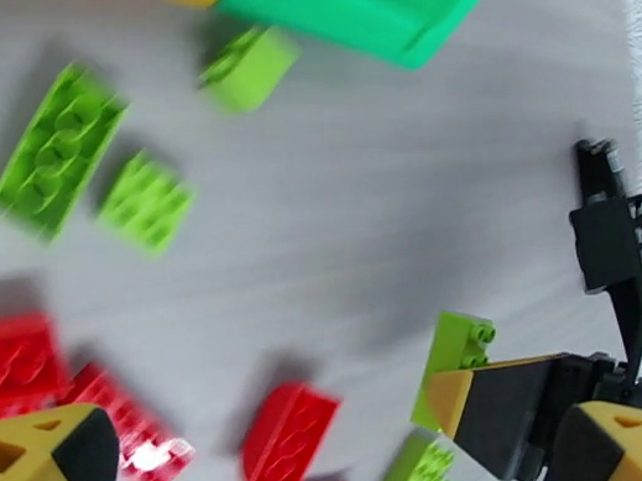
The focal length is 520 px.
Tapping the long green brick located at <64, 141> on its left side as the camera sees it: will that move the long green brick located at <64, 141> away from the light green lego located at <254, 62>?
no
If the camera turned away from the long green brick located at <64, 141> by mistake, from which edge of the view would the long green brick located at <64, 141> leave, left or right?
left
